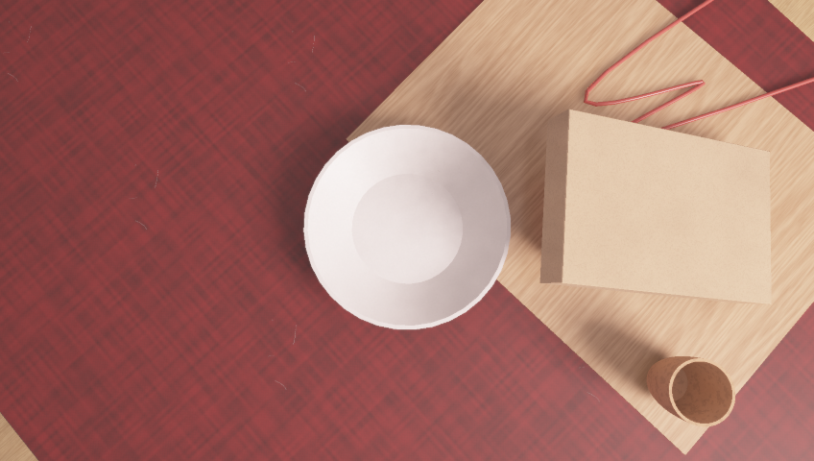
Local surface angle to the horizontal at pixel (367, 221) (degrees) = 0
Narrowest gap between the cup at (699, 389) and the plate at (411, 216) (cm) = 13.5
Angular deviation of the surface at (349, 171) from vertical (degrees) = 56
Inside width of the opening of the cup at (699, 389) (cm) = 4.2
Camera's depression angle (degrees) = 82
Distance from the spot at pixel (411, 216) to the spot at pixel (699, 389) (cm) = 25.6
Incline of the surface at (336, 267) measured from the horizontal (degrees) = 34
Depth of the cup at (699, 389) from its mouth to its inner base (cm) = 4.6
